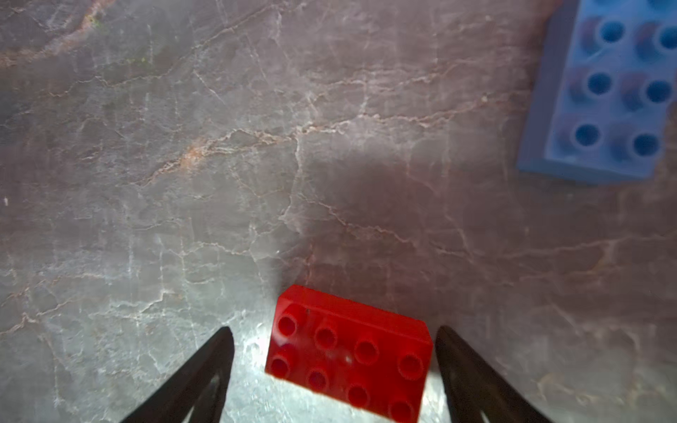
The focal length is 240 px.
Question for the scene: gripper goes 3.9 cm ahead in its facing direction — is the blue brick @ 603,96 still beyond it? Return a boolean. False
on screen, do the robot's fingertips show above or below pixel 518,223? The robot's fingertips appear below pixel 518,223 in the photo.
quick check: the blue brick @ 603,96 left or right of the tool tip That's right.
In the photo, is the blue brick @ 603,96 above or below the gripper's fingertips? In the photo, the blue brick @ 603,96 is above the gripper's fingertips.
